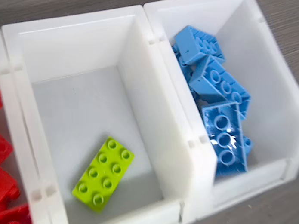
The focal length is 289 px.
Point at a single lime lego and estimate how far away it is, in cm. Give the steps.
Location: (103, 175)
Opposite edges: (84, 204), (123, 146)
Size in pixels = √((123 - 84)² + (204 - 146)²) = 70 px
Real size ≈ 6.2 cm
Distance = focal length · real size / size in pixels = 289 · 6.2 / 70 = 25.6 cm
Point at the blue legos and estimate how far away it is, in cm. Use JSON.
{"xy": [221, 112], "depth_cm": 26.7}
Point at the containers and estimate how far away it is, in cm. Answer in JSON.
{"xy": [75, 22], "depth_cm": 23.2}
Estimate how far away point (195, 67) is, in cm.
30.6
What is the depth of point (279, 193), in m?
0.316
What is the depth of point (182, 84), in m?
0.233
